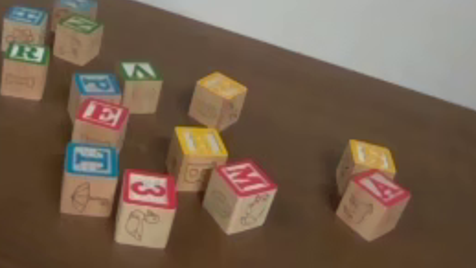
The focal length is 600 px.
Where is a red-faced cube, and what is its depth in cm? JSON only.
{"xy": [375, 199], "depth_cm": 37.6}
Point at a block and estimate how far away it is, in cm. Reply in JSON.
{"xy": [147, 208], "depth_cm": 32.7}
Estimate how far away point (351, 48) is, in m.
0.61
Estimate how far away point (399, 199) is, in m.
0.38
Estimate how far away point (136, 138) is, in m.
0.43
